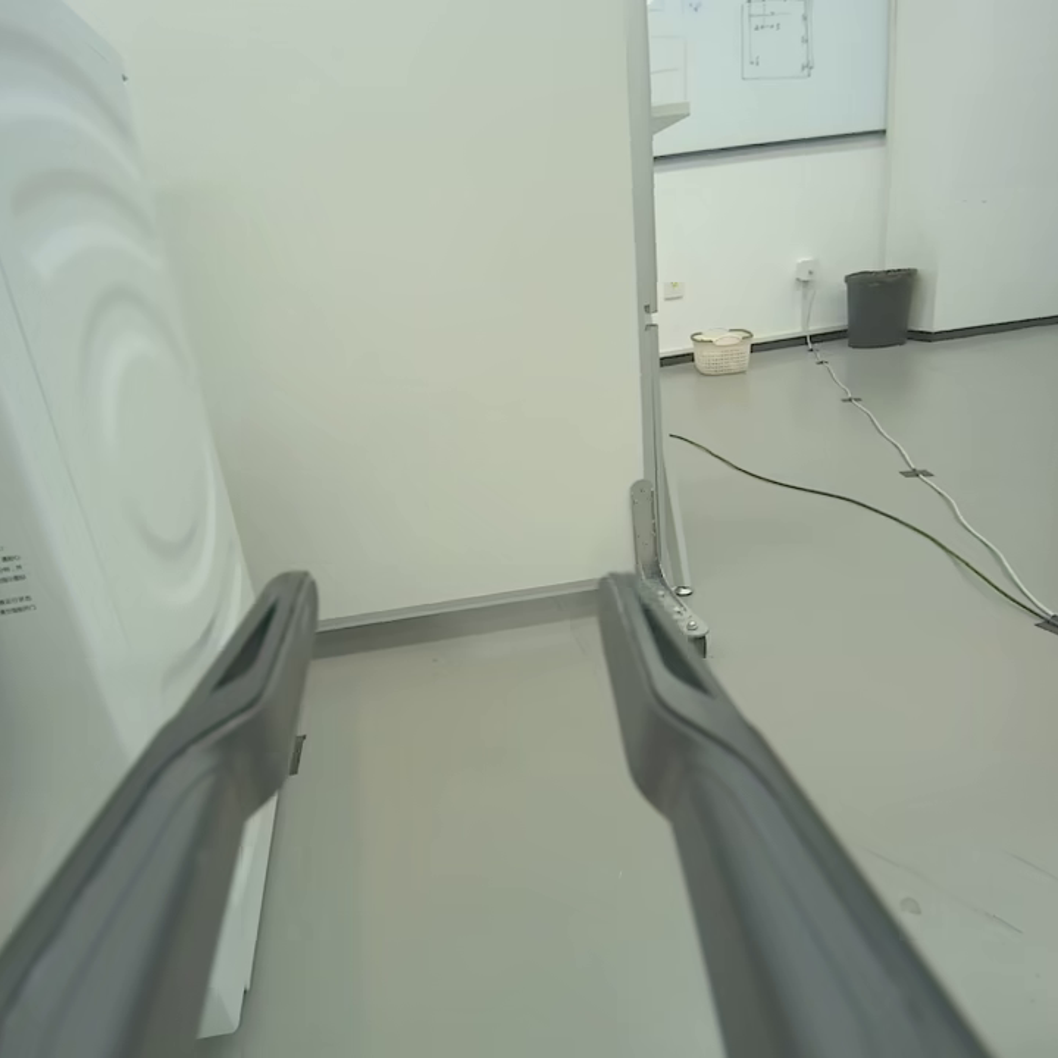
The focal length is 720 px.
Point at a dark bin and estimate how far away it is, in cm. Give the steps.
Pixel: (876, 288)
Opposite edges: (880, 271), (884, 346)
Size in the image = √((884 − 880)² + (346 − 271)²) = 75 px
Physical size ≈ 24.2 cm
Depth = focal length × physical size / size in the image = 720 × 24.2 / 75 = 232.3 cm
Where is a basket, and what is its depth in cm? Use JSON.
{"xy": [719, 347], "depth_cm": 253.3}
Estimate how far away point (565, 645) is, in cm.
107.5
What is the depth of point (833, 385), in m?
2.214
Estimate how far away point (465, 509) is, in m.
1.028
